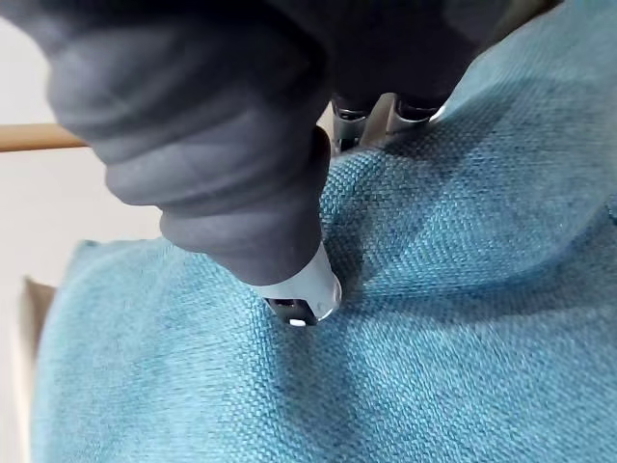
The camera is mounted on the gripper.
Tell me how far into the scene the spot at pixel (543, 40) sits, measured from the camera. approximately 0.134 m
Distance of the spot at pixel (564, 174) from the lens? approximately 0.108 m
In this picture, how far from the camera is the spot at pixel (420, 192)? approximately 0.097 m
How much distance separates the camera from the spot at pixel (368, 72)? approximately 0.079 m
Is the spot at pixel (320, 417) in excess of 0.07 m from the lens? yep
depth from camera for the spot at pixel (315, 408) approximately 0.102 m
Work out how far the spot at pixel (547, 438) is from the camera's viewpoint. approximately 0.096 m
